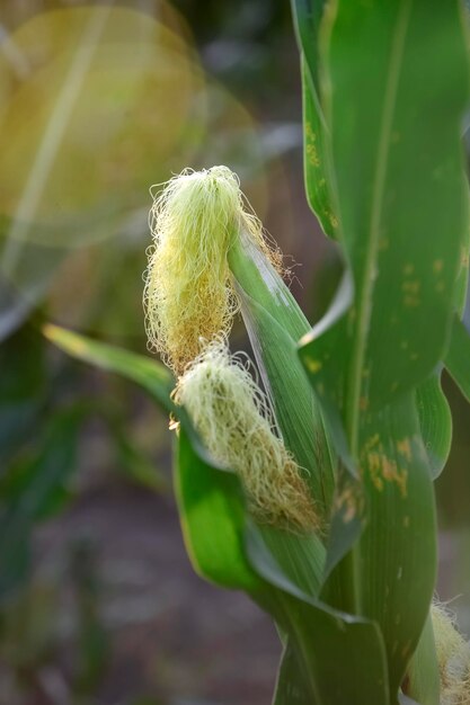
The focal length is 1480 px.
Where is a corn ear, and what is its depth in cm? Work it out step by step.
Position in the image: (283, 363)
Edges: (242, 230), (328, 514)
Size in the image = √((328 − 242)² + (514 − 230)²) = 297 px
Real size ≈ 14.0 cm
Depth = focal length × real size ÷ size in the image = 1480 × 14.0 ÷ 297 = 69.8 cm
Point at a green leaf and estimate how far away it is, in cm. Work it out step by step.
Position in the image: (317, 162)
Edges: (303, 63), (326, 234)
Size in the image = √((326 − 303)² + (234 − 63)²) = 173 px
Real size ≈ 8.5 cm
Depth = focal length × real size ÷ size in the image = 1480 × 8.5 ÷ 173 = 72.7 cm
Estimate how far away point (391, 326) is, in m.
0.619
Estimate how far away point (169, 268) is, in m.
0.756
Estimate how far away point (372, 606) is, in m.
0.663
